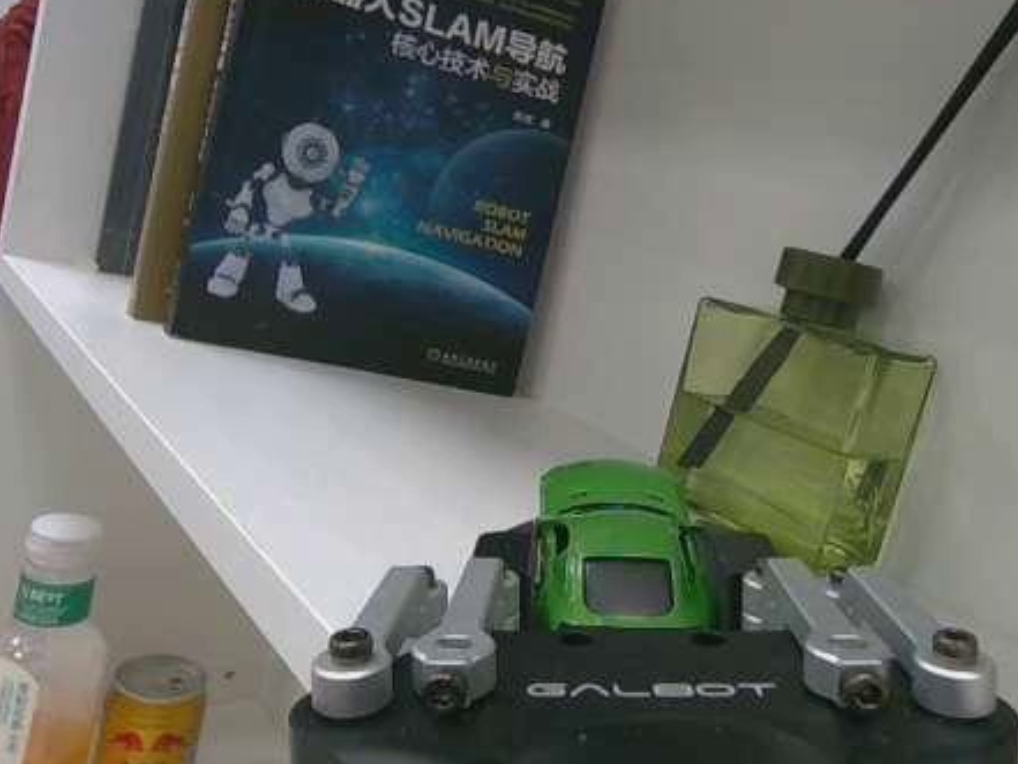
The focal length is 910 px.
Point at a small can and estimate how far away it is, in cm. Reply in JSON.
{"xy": [158, 691], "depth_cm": 59.2}
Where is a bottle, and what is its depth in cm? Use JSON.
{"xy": [40, 672], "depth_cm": 52.3}
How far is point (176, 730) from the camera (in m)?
0.592
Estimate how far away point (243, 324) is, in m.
0.467
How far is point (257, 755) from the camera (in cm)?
69.0
